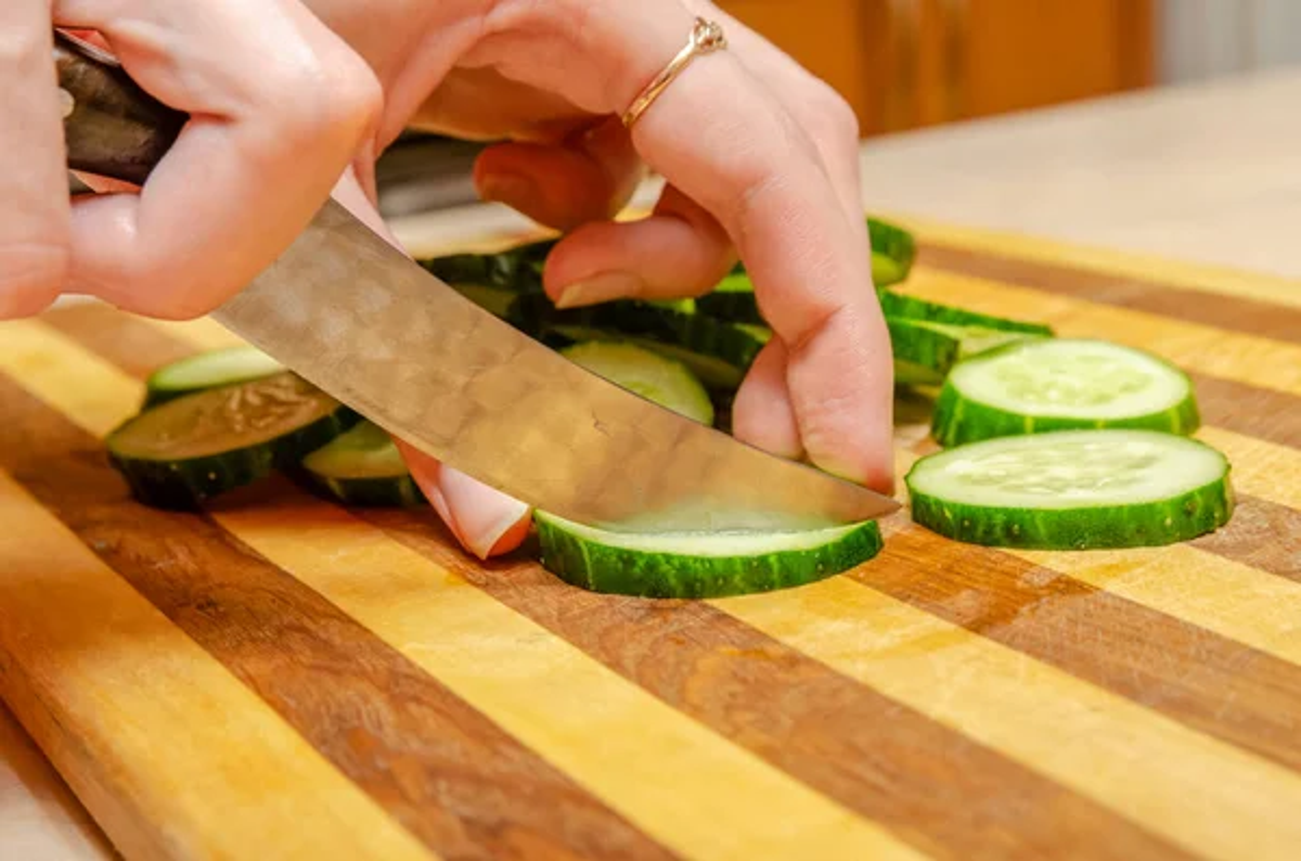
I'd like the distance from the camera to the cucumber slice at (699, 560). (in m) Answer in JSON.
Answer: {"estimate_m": 0.350}
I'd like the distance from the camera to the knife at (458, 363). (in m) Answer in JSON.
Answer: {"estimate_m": 0.349}
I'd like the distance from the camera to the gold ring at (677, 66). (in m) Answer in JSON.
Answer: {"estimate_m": 0.375}
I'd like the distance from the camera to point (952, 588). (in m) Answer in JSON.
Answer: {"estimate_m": 0.352}
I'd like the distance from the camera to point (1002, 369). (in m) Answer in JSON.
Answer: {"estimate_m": 0.413}
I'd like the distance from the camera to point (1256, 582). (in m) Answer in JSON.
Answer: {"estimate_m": 0.347}
